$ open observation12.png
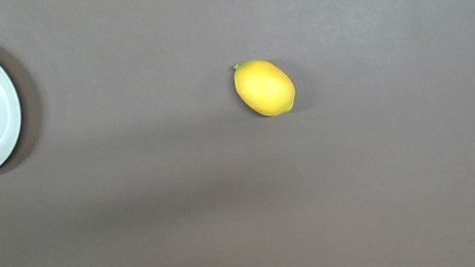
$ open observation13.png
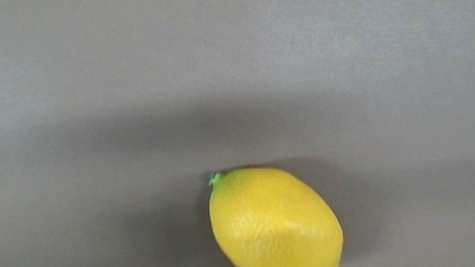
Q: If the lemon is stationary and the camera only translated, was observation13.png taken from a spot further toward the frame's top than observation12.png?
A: yes
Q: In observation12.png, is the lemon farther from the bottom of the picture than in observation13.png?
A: yes
